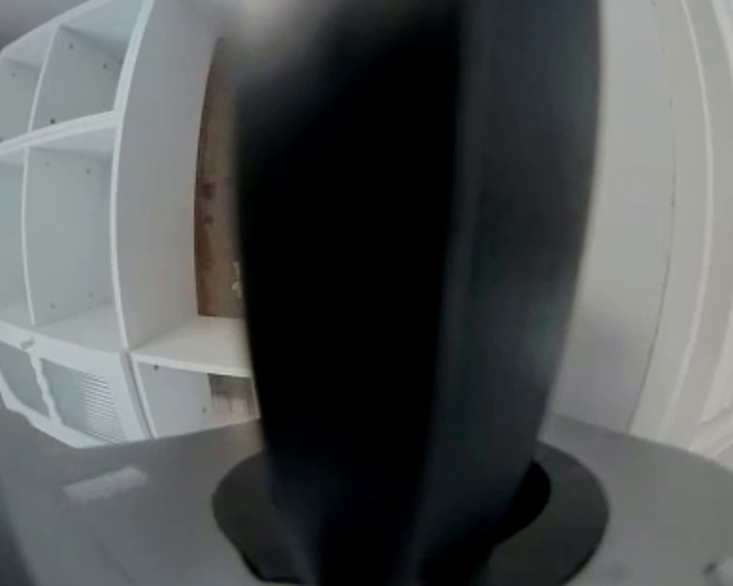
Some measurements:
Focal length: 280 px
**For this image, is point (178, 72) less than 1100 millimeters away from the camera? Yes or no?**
Yes

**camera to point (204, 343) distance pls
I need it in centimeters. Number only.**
52.1

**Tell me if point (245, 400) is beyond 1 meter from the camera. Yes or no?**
No

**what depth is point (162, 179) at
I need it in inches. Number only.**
19.5

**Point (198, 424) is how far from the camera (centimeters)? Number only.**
64.7

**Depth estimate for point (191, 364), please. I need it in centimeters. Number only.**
44.9

